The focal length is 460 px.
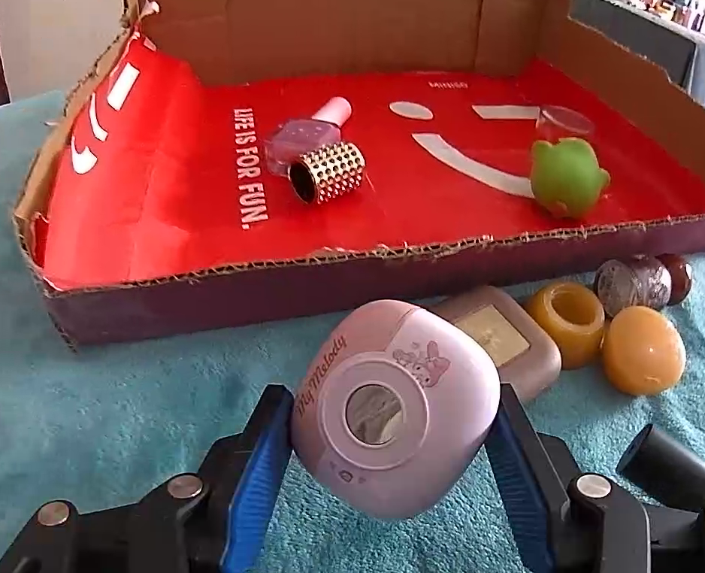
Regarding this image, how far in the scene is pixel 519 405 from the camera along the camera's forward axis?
0.101 meters

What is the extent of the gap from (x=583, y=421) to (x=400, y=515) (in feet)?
0.294

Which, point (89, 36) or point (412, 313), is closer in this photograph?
point (412, 313)

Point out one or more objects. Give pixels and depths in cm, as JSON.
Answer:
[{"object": "red-lined box", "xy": [210, 302], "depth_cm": 15.1}, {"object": "gold roller", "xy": [328, 172], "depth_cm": 21.2}, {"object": "brown case", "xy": [501, 336], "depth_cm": 14.9}, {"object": "lilac case", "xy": [391, 430], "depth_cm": 9.9}]

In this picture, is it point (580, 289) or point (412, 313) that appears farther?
point (580, 289)

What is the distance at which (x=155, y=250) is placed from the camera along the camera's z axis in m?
0.184

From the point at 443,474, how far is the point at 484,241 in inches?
3.34

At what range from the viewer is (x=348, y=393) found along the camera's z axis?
0.340 feet

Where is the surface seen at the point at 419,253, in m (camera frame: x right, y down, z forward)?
(0.022, -0.011, 0.149)

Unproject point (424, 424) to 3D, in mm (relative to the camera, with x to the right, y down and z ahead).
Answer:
(15, 30, 97)

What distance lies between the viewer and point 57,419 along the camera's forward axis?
0.454 ft

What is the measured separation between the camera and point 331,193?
21.8 cm

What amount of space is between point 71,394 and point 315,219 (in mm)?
134

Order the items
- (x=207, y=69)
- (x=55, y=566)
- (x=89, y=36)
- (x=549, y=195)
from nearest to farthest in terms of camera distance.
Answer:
(x=55, y=566) < (x=549, y=195) < (x=207, y=69) < (x=89, y=36)

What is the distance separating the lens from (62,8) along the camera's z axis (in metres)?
0.980

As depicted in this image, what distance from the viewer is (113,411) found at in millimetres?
144

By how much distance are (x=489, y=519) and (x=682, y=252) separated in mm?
193

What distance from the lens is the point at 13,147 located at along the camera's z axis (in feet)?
0.919
